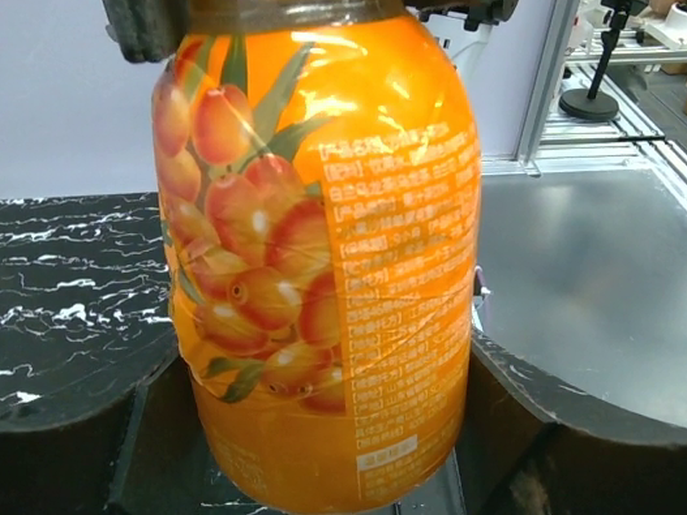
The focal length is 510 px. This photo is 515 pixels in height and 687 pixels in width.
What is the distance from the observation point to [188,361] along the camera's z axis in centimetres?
9.5

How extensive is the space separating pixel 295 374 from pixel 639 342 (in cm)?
64.5

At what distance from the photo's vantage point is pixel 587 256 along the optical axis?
0.718m

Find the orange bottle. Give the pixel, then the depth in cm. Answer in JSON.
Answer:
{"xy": [374, 88], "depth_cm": 7.3}

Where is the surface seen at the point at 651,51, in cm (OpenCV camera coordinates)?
(72.7, -48.7, 119.2)

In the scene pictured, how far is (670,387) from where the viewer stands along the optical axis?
56.2 centimetres

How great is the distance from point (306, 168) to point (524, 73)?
0.847 m

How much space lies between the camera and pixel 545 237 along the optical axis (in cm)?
74.8

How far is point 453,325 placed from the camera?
0.309ft

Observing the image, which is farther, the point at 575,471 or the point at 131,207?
the point at 131,207

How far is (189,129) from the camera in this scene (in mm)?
74

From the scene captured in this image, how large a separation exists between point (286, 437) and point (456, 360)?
0.119 ft

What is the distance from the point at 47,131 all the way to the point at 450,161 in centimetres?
91.6

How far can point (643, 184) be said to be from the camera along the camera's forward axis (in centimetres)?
84.5

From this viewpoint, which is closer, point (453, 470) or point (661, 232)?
point (453, 470)

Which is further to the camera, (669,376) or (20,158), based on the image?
(20,158)

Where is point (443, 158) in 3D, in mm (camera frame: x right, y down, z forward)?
(15, -15, 78)

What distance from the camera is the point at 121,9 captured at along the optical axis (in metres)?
0.067
